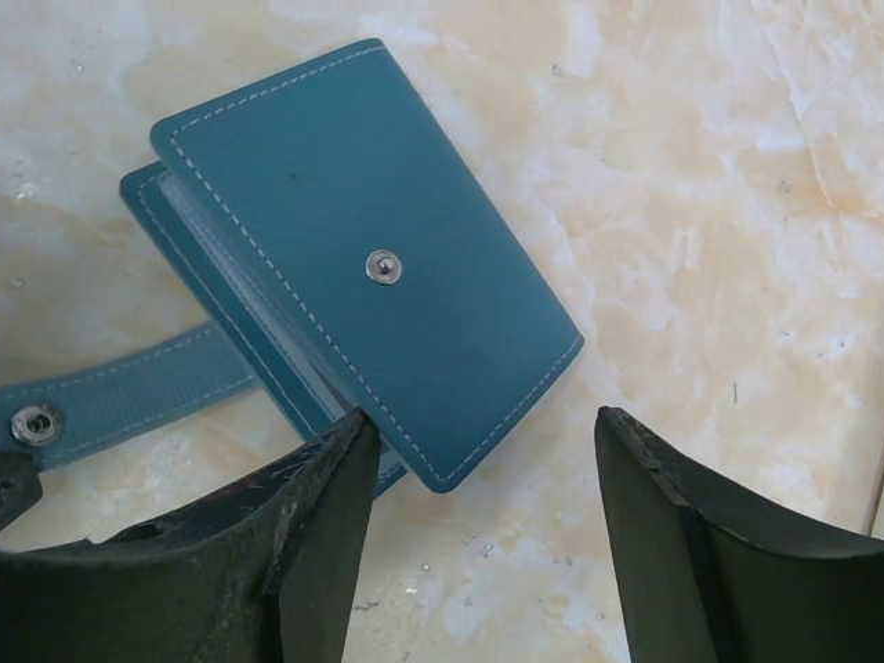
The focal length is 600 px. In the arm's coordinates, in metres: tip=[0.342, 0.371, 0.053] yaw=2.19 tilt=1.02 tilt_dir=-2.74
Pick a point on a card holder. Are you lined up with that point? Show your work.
Card holder: at (362, 261)
Where the gripper would land, going straight down: (486, 417)
Gap right in the image ≈ -0.032 m
Gap up in the image ≈ 0.038 m
Image right, in the arm's axes = (cos(yaw), sin(yaw)) = (cos(2.19), sin(2.19)) = (-0.580, 0.814)
Image up, in the arm's axes = (-sin(yaw), cos(yaw)) = (-0.814, -0.580)
Move = gap right · image right + gap up · image up = -0.032 · (-0.580, 0.814) + 0.038 · (-0.814, -0.580) = (-0.012, -0.048) m
Goal = tip + move = (0.342, 0.371) + (-0.012, -0.048) = (0.330, 0.323) m
Length of the move = √((-0.012)² + (-0.048)²) = 0.049 m
Lined up (within 0.02 m)? 0.049 ≥ 0.02, so no
